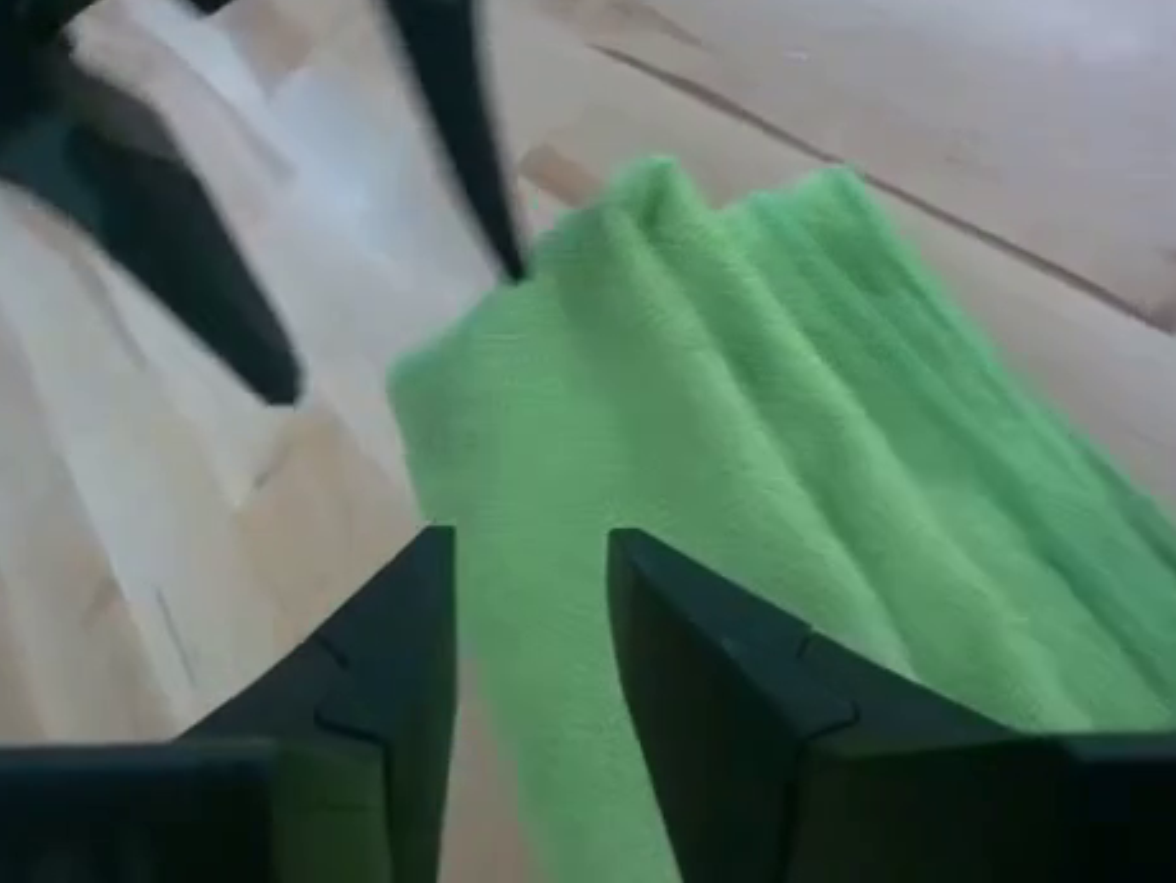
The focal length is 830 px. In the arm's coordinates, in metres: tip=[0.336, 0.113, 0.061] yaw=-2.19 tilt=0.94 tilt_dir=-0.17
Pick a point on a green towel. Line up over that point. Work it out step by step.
Green towel: at (735, 389)
Where the gripper would land: (719, 658)
Gap right in the picture ≈ 0.013 m
Gap up in the picture ≈ 0.055 m
Picture right, in the arm's axes = (cos(yaw), sin(yaw)) = (cos(-2.19), sin(-2.19)) = (-0.580, -0.814)
Picture up, in the arm's axes = (-sin(yaw), cos(yaw)) = (0.814, -0.580)
Move = gap right × picture right + gap up × picture up = 0.013 × (-0.580, -0.814) + 0.055 × (0.814, -0.580) = (0.037, -0.042) m
Goal = tip + move = (0.336, 0.113) + (0.037, -0.042) = (0.373, 0.071) m
Distance to move = √(0.037² + (-0.042)²) = 0.056 m
Lined up before the move (within 0.02 m)? 0.056 ≥ 0.02, so no
